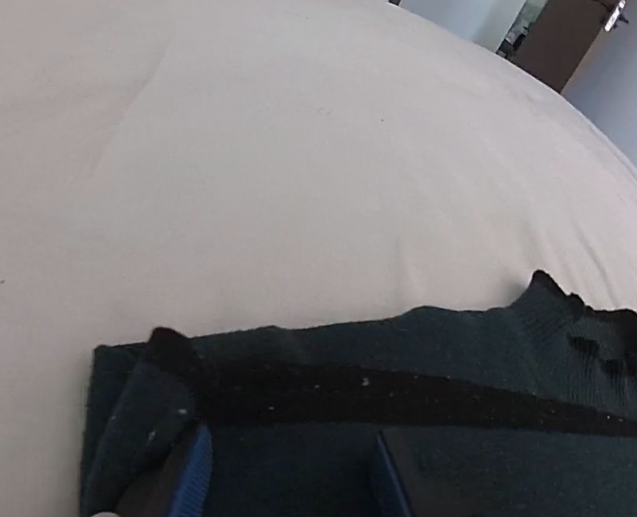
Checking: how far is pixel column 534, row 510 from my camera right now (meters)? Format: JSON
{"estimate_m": 0.12}
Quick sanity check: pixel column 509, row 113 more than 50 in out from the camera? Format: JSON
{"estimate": false}
